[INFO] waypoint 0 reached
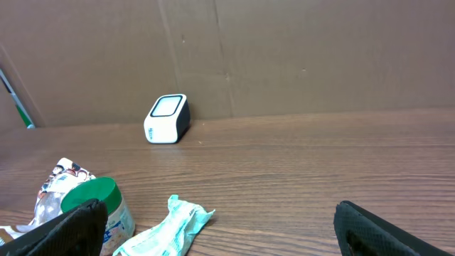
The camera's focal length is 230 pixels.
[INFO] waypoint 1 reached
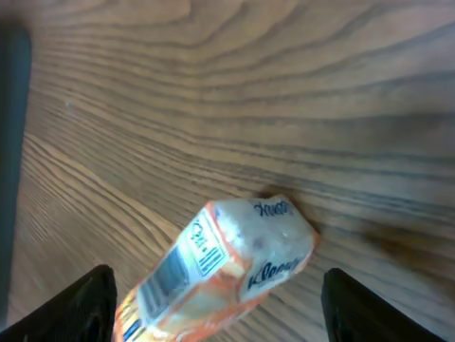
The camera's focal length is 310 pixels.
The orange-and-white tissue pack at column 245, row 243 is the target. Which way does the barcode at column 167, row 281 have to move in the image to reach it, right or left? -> right
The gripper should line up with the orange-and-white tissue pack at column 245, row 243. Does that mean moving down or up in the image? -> up
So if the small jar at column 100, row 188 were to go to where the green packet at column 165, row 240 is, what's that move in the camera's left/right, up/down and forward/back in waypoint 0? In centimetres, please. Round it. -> right: 9 / down: 6 / back: 2
